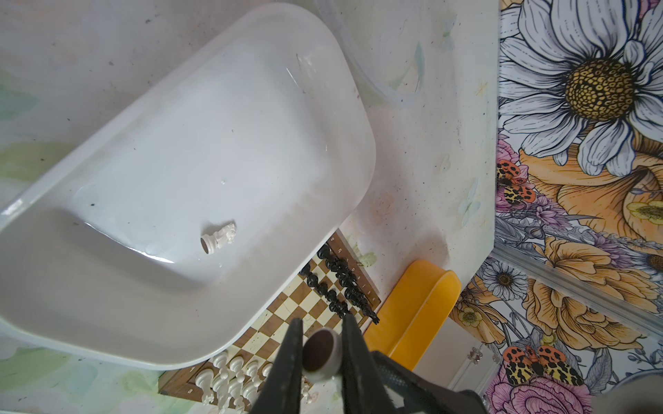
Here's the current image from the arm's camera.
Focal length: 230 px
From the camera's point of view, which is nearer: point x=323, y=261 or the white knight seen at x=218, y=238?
The white knight seen at x=218, y=238.
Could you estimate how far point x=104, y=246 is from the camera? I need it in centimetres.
18.0 cm.
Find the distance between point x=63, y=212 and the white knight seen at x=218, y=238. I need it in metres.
0.103 m.
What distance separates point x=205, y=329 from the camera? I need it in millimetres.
206 mm.
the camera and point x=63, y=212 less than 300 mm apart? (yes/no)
Yes.
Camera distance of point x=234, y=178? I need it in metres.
0.218 m.
